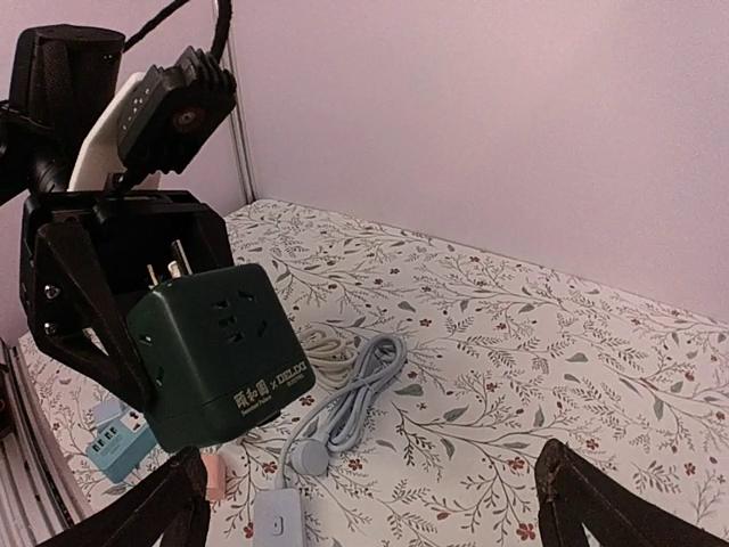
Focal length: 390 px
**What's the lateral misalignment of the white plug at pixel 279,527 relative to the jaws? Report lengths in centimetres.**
Lining my fingers up with the white plug at pixel 279,527 takes a sideways move of 7.5 cm to the left.

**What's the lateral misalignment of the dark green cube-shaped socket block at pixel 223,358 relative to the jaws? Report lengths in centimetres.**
Lining my fingers up with the dark green cube-shaped socket block at pixel 223,358 takes a sideways move of 4.7 cm to the left.

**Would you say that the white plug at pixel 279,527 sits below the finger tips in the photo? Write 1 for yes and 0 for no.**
1.

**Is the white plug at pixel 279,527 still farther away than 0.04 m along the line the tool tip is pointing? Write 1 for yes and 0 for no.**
1

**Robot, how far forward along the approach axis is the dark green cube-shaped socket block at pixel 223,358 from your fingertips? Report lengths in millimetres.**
The remaining forward travel before the fingers are even with the dark green cube-shaped socket block at pixel 223,358 is 33 mm.

